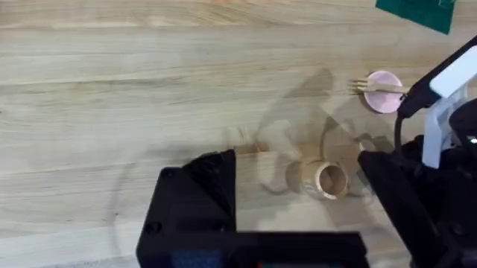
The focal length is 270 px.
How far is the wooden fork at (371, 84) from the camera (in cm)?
49.0
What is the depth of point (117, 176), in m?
0.423
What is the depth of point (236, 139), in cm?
45.7
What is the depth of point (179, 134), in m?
0.445
